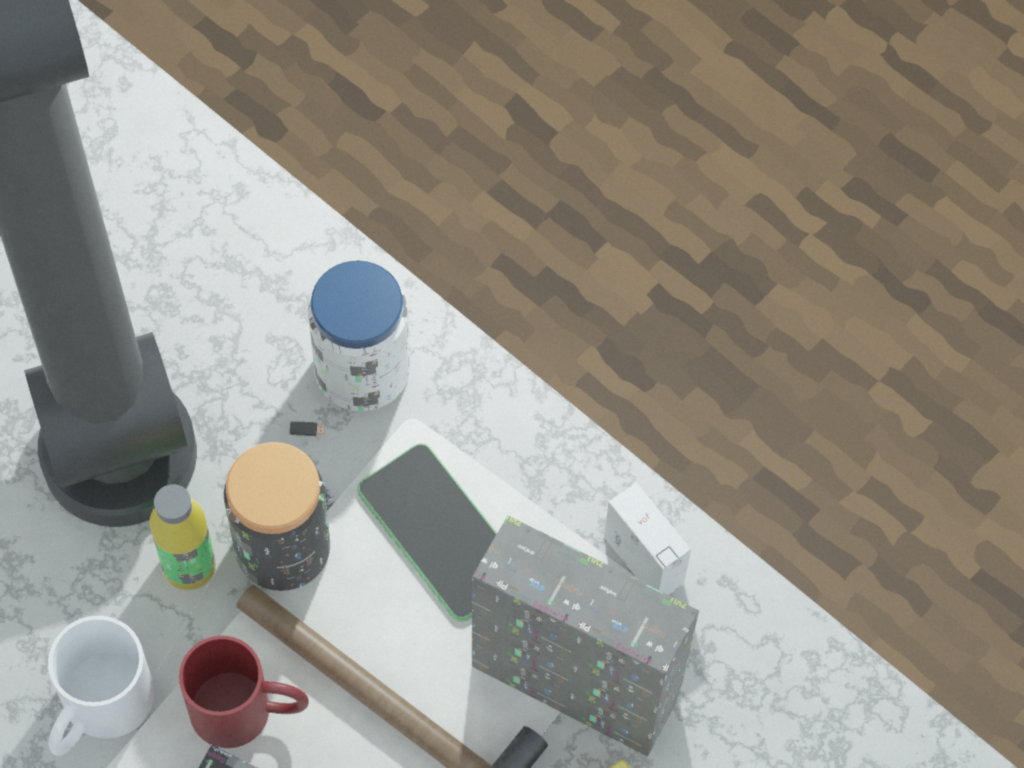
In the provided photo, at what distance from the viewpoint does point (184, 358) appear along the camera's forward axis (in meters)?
2.50

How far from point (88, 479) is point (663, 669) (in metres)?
0.54

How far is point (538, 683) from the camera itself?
233.5 centimetres

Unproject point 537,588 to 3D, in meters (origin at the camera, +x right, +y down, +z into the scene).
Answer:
(0.020, 0.159, 2.181)

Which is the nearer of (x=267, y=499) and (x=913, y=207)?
(x=267, y=499)

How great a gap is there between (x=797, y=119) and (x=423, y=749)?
1.42 m

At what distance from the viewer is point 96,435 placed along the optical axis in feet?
7.62

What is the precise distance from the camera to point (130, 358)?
7.517 feet

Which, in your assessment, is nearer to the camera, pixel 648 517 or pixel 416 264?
pixel 648 517

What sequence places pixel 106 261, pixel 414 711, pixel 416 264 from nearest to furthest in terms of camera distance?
pixel 106 261 → pixel 414 711 → pixel 416 264

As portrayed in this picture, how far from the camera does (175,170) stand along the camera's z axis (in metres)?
2.58

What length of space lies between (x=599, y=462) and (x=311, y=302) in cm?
30.0

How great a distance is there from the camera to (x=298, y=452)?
2307 millimetres

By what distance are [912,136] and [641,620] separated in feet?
4.93

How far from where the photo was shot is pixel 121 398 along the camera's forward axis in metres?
2.31

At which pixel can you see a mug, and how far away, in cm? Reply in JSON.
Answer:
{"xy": [98, 681], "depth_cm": 237.8}

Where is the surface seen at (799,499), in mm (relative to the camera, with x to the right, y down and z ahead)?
(342, 137, 3331)

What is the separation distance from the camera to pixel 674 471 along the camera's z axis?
10.967ft
